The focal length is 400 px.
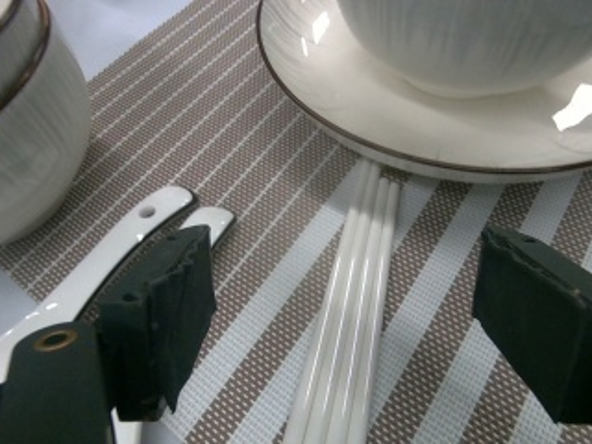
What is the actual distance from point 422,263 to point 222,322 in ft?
0.244

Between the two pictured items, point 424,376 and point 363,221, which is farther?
point 363,221

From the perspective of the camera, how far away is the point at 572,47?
0.384 feet

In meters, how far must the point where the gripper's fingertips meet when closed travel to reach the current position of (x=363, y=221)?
0.043

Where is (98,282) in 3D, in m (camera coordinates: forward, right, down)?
(0.141, -0.068, 0.021)

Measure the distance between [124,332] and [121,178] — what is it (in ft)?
0.429

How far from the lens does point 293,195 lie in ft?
0.544

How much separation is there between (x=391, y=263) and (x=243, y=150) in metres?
0.083

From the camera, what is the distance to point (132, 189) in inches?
6.95

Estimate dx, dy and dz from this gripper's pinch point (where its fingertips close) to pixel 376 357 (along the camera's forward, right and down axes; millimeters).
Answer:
(16, 14, 37)

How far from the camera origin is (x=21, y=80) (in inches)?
4.62

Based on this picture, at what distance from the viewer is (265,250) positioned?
0.154 meters

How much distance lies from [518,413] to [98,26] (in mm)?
283

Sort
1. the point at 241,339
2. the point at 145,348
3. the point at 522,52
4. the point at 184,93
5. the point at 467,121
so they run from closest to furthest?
the point at 145,348
the point at 522,52
the point at 241,339
the point at 467,121
the point at 184,93

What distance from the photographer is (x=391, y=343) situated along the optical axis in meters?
0.132

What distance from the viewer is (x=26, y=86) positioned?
0.119 meters

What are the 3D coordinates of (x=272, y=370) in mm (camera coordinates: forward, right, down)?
(132, -7, 49)

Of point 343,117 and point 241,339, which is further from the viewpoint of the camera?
point 343,117

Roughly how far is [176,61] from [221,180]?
0.088m

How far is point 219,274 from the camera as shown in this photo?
0.151 m

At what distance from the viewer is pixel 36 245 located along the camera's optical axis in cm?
16.8

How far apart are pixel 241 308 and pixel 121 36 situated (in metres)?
0.186

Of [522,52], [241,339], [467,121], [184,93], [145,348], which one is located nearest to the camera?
[145,348]

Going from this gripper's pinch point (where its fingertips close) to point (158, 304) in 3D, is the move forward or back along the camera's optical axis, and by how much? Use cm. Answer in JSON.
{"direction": "back", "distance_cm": 4.3}

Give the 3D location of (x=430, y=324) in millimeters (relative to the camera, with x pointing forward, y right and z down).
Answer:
(133, 45, 34)

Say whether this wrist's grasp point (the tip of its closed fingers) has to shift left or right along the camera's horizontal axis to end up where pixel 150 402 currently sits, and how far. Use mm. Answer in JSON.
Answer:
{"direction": "left", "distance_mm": 37}
